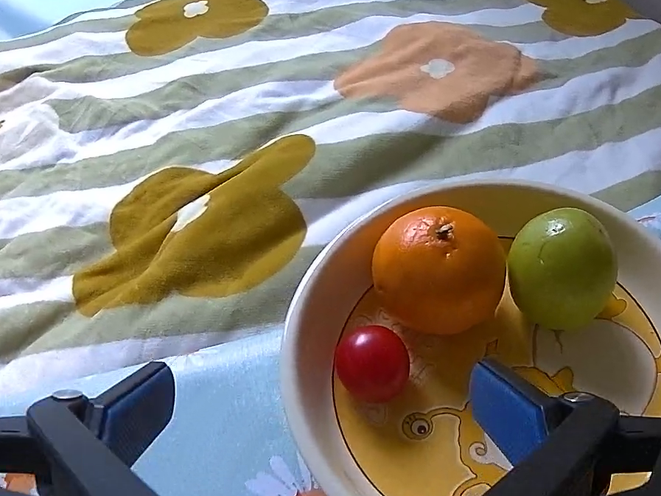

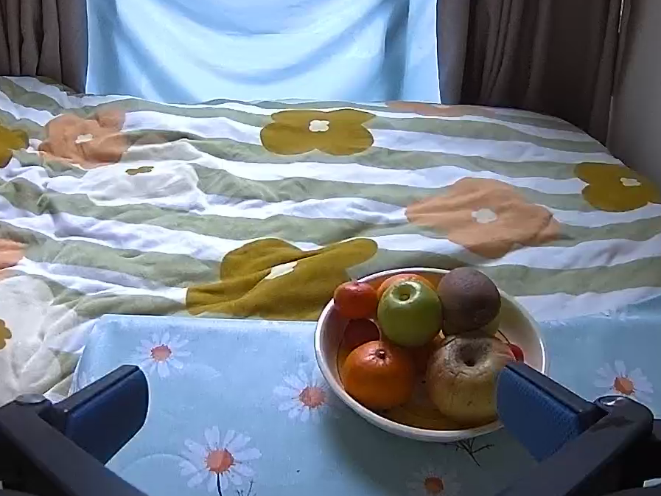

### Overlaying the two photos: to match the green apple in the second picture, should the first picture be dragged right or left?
left

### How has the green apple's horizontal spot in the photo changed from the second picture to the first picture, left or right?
right

